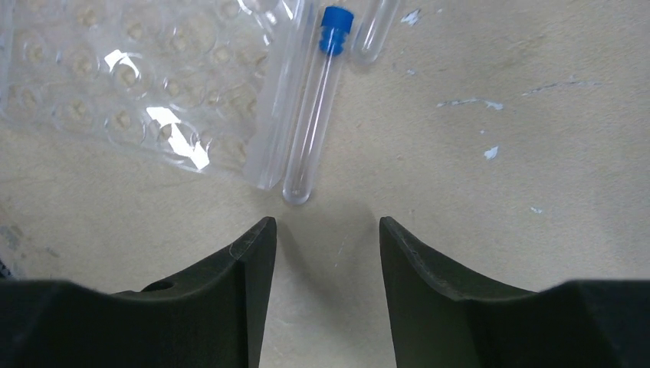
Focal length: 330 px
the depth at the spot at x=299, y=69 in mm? 148
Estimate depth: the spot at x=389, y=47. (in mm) 147
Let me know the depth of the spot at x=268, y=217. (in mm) 144
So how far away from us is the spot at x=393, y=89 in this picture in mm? 150
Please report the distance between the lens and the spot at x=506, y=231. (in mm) 163
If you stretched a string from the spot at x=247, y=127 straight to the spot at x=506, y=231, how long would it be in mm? 134
